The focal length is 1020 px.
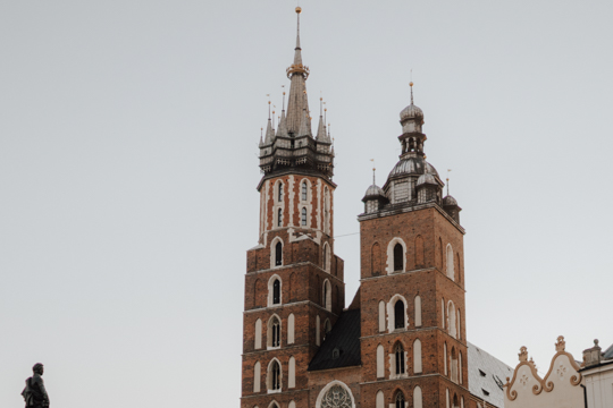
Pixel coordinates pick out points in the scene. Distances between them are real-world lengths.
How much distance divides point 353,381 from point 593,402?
2052cm

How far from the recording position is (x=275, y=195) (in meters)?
72.8

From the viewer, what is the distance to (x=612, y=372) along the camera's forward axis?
46.5 meters

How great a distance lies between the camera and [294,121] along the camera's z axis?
7697 cm

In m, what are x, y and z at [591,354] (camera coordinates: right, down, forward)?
(13.43, 7.08, 47.68)

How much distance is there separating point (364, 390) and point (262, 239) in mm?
14327

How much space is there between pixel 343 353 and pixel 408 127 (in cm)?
1652

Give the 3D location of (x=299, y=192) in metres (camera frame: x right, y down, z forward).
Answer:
(-0.52, -0.85, 72.64)

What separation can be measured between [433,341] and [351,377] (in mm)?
6260

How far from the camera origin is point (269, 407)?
220 feet

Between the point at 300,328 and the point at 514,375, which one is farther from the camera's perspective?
the point at 300,328

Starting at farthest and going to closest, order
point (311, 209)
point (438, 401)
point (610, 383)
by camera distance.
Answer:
point (311, 209), point (438, 401), point (610, 383)

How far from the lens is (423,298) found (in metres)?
63.0

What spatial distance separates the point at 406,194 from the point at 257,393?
16490 millimetres

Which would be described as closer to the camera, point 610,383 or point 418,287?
point 610,383

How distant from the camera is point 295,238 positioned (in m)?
70.3

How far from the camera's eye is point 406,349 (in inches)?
2464

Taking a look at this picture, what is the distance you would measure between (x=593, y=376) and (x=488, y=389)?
27846 mm

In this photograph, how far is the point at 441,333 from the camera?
205ft

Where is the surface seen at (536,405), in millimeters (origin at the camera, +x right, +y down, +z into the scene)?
(11355, 9952, 50231)

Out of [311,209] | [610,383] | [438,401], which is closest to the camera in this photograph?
[610,383]

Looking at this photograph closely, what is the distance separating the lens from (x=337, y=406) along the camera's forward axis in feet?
212

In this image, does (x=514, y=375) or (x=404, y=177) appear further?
(x=404, y=177)
